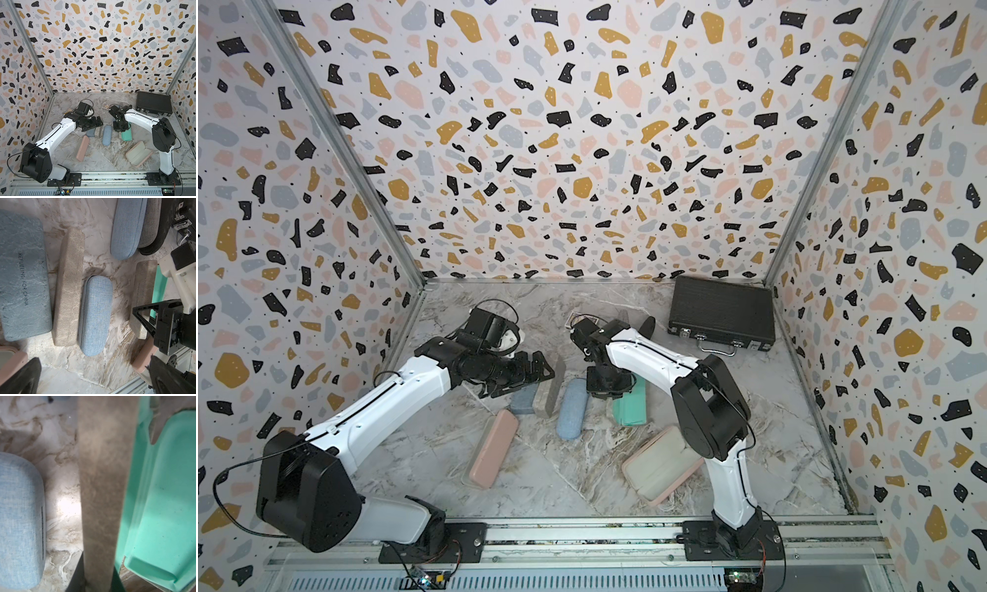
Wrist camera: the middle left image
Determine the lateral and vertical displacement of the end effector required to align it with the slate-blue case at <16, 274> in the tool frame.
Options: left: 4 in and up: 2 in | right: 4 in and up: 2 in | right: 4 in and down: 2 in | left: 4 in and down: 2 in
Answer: left: 4 in and up: 2 in
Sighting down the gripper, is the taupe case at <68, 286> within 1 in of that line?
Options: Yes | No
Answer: No
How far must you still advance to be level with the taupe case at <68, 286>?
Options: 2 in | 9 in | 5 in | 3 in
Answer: 3 in
